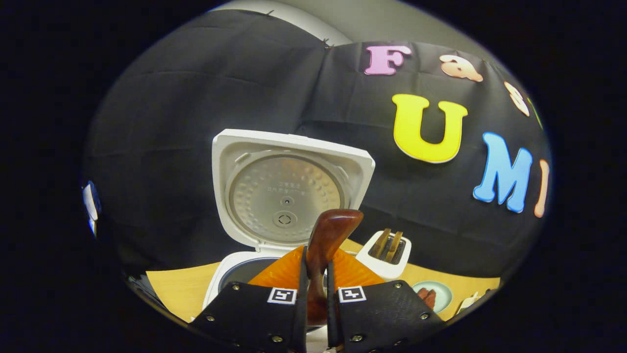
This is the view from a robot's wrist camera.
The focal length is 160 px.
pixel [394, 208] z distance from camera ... 22.7 in.
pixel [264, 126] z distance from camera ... 33.3 in.
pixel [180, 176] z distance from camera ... 24.1 in.
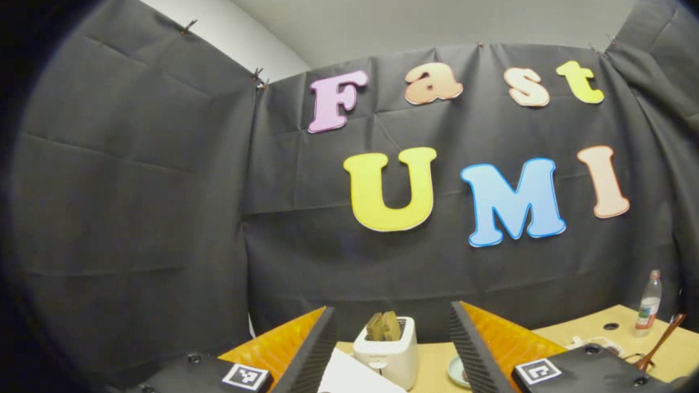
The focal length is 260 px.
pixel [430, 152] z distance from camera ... 34.9 in.
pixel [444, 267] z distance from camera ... 30.0 in.
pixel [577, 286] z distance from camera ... 20.7 in.
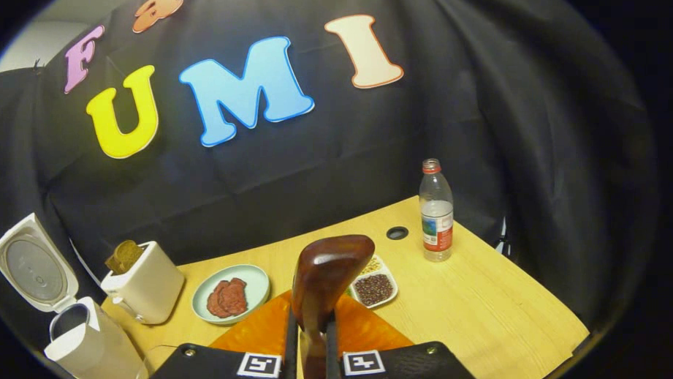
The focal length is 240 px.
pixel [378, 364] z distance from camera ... 2.4 in.
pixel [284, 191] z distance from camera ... 26.7 in.
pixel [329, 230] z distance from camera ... 26.4 in.
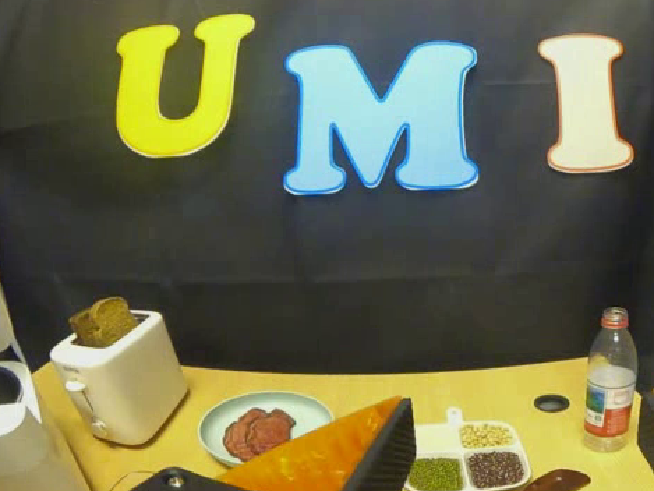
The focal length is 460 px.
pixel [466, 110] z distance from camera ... 29.1 in.
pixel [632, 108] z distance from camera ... 25.8 in.
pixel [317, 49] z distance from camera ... 31.0 in.
